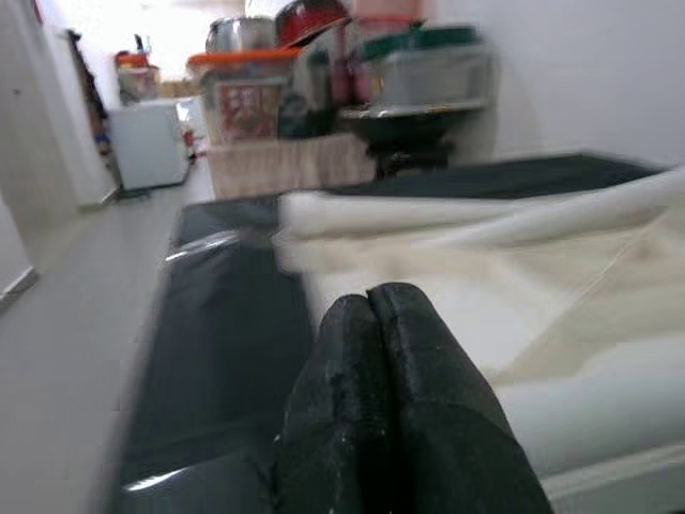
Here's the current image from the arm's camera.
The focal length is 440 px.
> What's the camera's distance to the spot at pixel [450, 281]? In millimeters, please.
405mm
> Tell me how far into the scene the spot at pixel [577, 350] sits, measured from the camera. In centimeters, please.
29cm
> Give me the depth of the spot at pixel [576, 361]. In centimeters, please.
29cm
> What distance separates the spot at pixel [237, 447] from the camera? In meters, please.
0.26m
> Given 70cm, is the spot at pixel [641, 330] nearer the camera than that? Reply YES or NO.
YES
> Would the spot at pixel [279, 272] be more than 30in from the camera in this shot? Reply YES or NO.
NO
